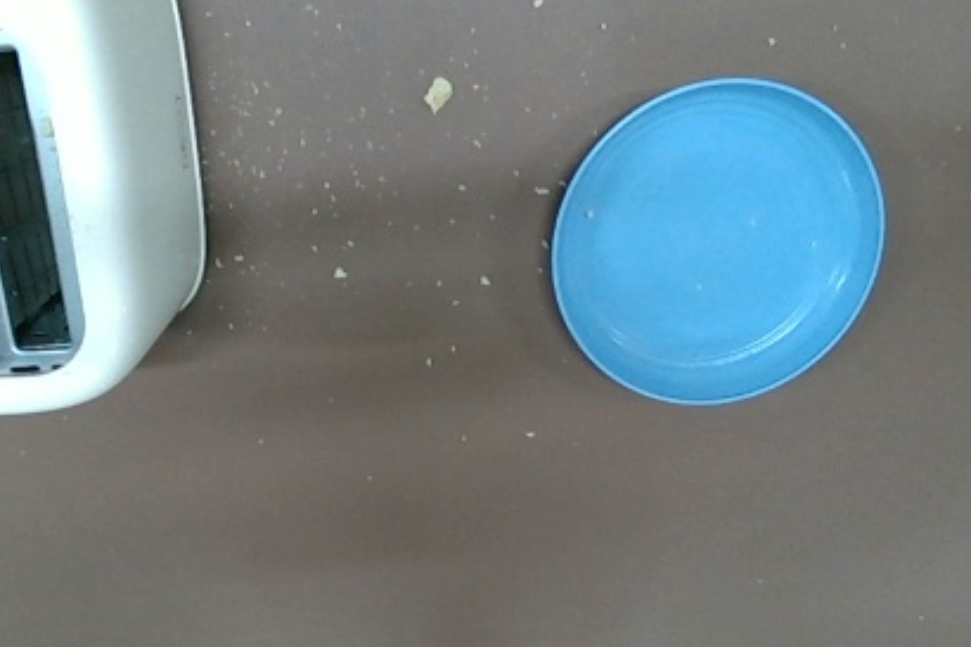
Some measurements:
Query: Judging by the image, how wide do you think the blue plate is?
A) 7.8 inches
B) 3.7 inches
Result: A
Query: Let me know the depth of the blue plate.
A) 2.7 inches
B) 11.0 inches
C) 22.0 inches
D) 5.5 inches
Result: C
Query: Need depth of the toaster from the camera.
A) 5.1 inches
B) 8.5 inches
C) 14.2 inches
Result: C
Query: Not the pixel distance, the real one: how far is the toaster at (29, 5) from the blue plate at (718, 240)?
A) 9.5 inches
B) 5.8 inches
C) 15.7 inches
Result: C
